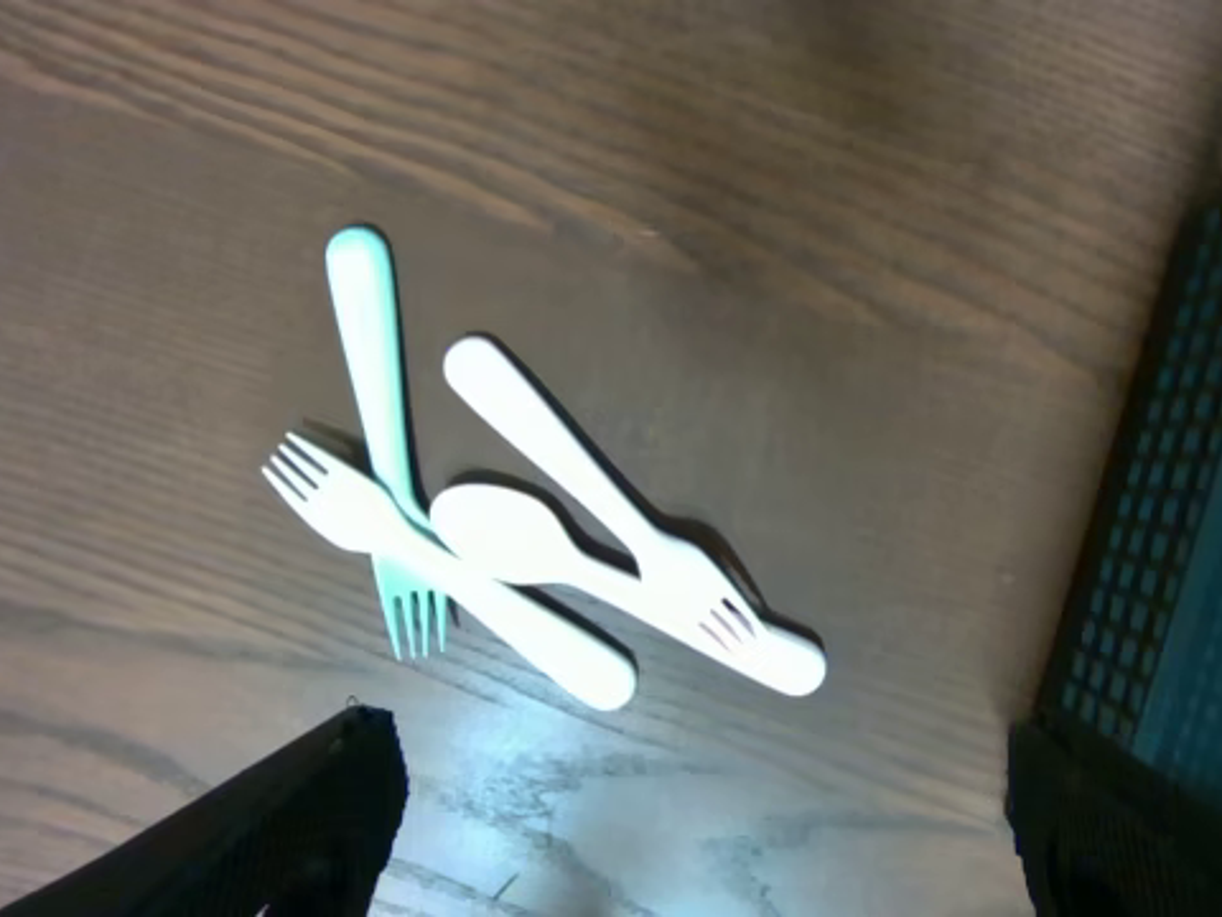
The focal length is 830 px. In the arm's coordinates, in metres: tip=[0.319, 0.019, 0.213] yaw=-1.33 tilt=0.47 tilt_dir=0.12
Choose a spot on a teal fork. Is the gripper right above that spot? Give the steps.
Teal fork: pixel (360, 253)
Going straight down, the gripper lands at: (659, 554)
Gap right in the picture ~ -0.111 m
Gap up in the picture ~ 0.111 m
Picture right, in the arm's axes = (cos(yaw), sin(yaw)) = (cos(-1.33), sin(-1.33)) = (0.238, -0.971)
Picture up, in the arm's axes = (-sin(yaw), cos(yaw)) = (0.971, 0.238)
Move = gap right * picture right + gap up * picture up = -0.111 * (0.238, -0.971) + 0.111 * (0.971, 0.238) = (0.081, 0.134) m
New position = tip + move = (0.319, 0.019) + (0.081, 0.134) = (0.400, 0.153) m
Length of the move = sqrt(0.081**2 + 0.134**2) = 0.157 m
Lined up (within 0.02 m)? 0.157 >= 0.02, so no
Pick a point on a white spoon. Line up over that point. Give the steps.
White spoon: pixel (500, 531)
Going straight down, the gripper lands at: (659, 554)
Gap right in the picture ~ -0.059 m
Gap up in the picture ~ 0.008 m
Picture right, in the arm's axes = (cos(yaw), sin(yaw)) = (cos(-1.33), sin(-1.33)) = (0.238, -0.971)
Picture up, in the arm's axes = (-sin(yaw), cos(yaw)) = (0.971, 0.238)
Move = gap right * picture right + gap up * picture up = -0.059 * (0.238, -0.971) + 0.008 * (0.971, 0.238) = (-0.006, 0.059) m
New position = tip + move = (0.319, 0.019) + (-0.006, 0.059) = (0.313, 0.078) m
Length of the move = sqrt((-0.006)**2 + 0.059**2) = 0.059 m
Lined up before moving (within 0.02 m)? 0.059 >= 0.02, so no
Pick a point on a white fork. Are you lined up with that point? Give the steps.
White fork: pixel (337, 497)
Going straight down, the gripper lands at: (659, 554)
Gap right in the picture ~ -0.117 m
Gap up in the picture ~ 0.020 m
Picture right, in the arm's axes = (cos(yaw), sin(yaw)) = (cos(-1.33), sin(-1.33)) = (0.238, -0.971)
Picture up, in the arm's axes = (-sin(yaw), cos(yaw)) = (0.971, 0.238)
Move = gap right * picture right + gap up * picture up = -0.117 * (0.238, -0.971) + 0.020 * (0.971, 0.238) = (-0.008, 0.118) m
New position = tip + move = (0.319, 0.019) + (-0.008, 0.118) = (0.311, 0.137) m
Length of the move = sqrt((-0.008)**2 + 0.118**2) = 0.118 m
Lined up (within 0.02 m)? 0.118 >= 0.02, so no
